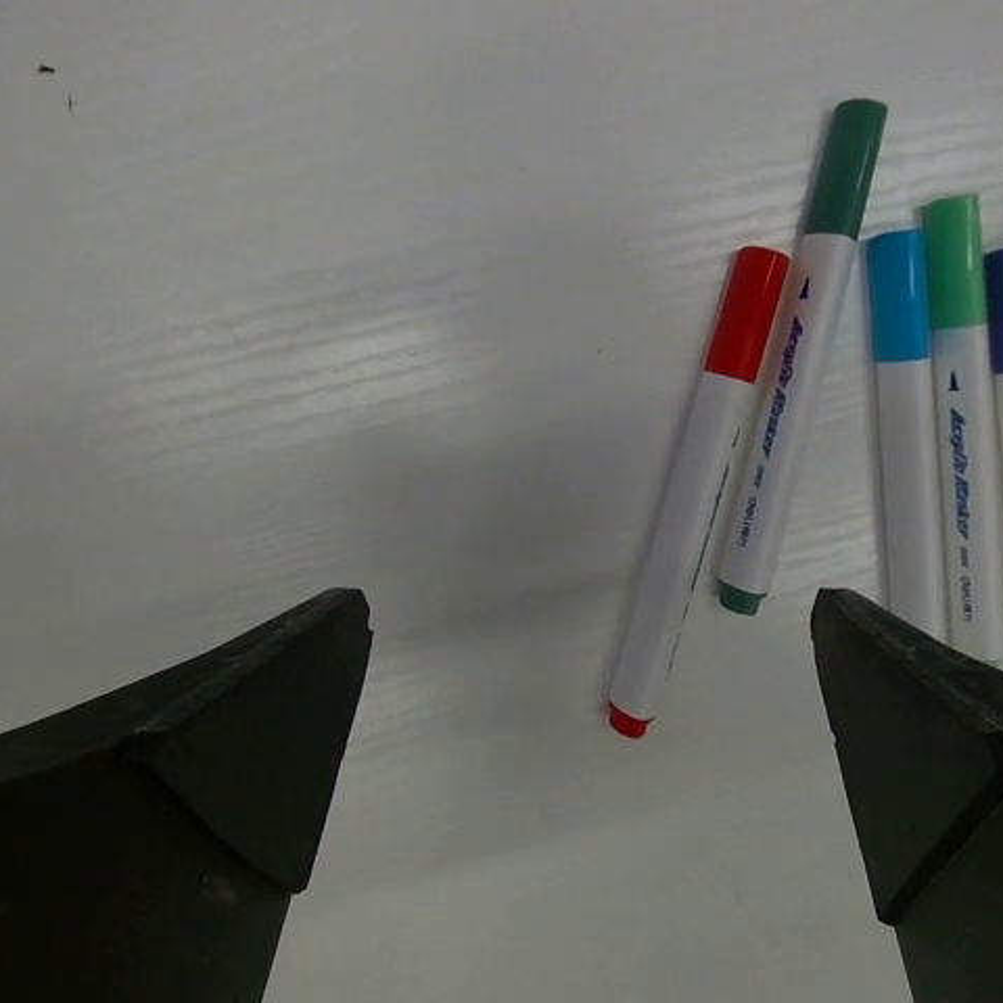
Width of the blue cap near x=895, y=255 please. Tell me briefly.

Close to 1.3cm.

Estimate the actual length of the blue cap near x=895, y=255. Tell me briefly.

Estimated 3.0cm.

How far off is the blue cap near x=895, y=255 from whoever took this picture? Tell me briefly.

It's about 19.2cm away.

